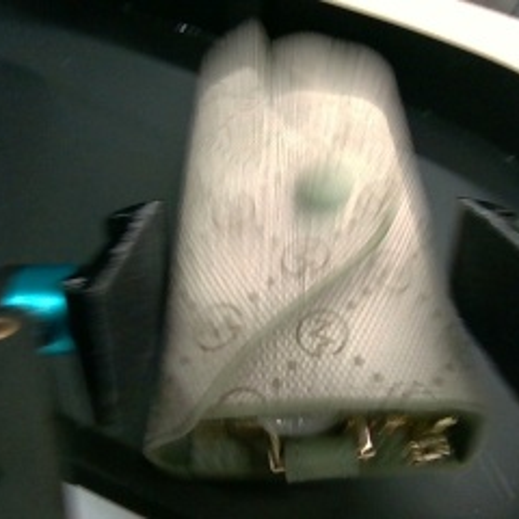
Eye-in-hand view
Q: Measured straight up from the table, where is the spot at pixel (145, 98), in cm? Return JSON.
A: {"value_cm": 0.0}
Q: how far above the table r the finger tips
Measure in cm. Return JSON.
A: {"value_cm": 2.3}
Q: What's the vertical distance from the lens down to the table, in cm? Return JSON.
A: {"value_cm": 12.4}
